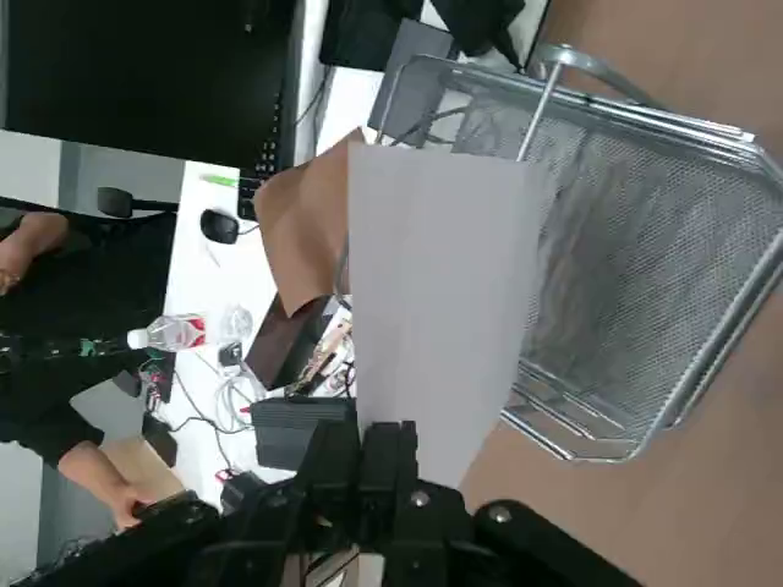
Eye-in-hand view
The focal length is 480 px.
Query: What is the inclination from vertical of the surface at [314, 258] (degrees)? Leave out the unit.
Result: 36
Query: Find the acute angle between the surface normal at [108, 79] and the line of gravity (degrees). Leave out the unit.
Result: 87
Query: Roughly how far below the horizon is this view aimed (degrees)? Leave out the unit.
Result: 53
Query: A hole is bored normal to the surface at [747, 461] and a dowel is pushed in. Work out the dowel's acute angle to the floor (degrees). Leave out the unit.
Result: 90
